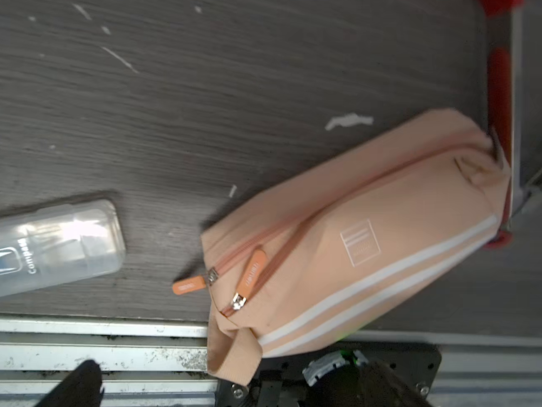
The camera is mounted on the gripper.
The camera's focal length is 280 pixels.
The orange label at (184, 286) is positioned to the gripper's left.
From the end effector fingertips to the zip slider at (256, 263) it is 8 cm.
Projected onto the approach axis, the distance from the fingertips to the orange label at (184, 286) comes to 9 cm.
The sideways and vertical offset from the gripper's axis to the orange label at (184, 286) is 4 cm left and 4 cm down.
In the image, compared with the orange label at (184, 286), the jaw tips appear lower.
